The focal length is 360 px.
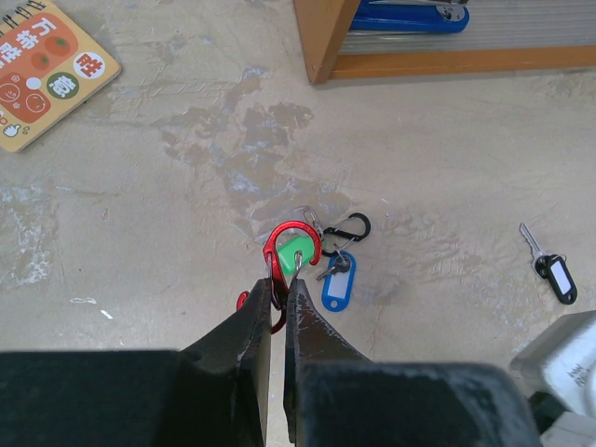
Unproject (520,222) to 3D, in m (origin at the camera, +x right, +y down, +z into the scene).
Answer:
(0.202, -0.004, 0.334)

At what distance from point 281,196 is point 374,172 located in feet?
0.280

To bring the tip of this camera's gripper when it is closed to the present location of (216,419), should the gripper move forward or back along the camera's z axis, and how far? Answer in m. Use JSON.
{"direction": "back", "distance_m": 0.098}

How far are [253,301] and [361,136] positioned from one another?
0.793 feet

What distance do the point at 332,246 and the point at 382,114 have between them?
13.2 centimetres

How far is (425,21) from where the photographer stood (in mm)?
331

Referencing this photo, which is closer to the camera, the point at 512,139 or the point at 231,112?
the point at 231,112

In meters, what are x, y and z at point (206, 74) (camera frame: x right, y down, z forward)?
(-0.082, -0.129, 0.306)

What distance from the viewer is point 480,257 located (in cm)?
32.0

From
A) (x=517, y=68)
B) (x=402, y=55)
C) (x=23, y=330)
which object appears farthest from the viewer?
(x=517, y=68)

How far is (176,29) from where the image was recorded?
1.014 ft

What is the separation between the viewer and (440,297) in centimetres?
30.7

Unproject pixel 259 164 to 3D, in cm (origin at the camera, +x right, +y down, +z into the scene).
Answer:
(-3.6, -5.1, 30.0)

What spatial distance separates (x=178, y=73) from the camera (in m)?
0.302

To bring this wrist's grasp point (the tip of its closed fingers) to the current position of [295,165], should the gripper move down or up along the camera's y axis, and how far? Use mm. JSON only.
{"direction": "up", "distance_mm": 76}

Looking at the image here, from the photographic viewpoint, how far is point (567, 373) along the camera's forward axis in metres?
0.126

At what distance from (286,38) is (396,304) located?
253 mm

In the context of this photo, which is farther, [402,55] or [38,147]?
[402,55]

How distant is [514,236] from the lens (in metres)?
0.330

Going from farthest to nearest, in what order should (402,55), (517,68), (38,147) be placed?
1. (517,68)
2. (402,55)
3. (38,147)

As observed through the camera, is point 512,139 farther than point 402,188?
Yes

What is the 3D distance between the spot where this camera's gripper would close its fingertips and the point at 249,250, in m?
0.142

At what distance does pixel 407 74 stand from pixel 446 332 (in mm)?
226

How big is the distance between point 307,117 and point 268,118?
0.034 meters

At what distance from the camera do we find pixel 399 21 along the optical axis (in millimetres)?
325

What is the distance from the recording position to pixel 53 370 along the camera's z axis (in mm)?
31

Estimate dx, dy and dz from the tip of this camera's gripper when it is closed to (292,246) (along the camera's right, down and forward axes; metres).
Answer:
(0.000, -0.009, 0.141)
